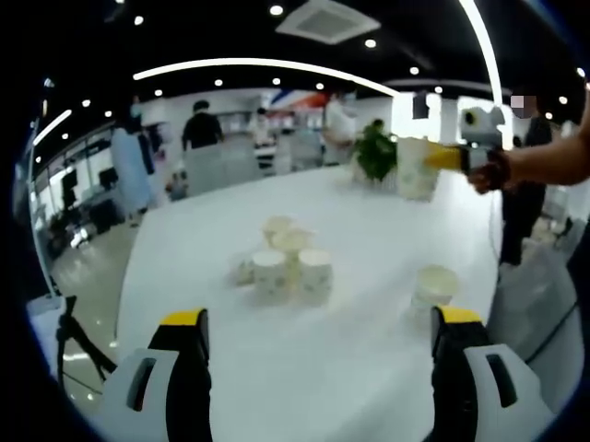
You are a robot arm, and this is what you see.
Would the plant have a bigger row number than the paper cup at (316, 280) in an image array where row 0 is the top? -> no
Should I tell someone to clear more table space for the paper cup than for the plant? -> no
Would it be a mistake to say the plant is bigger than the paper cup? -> no
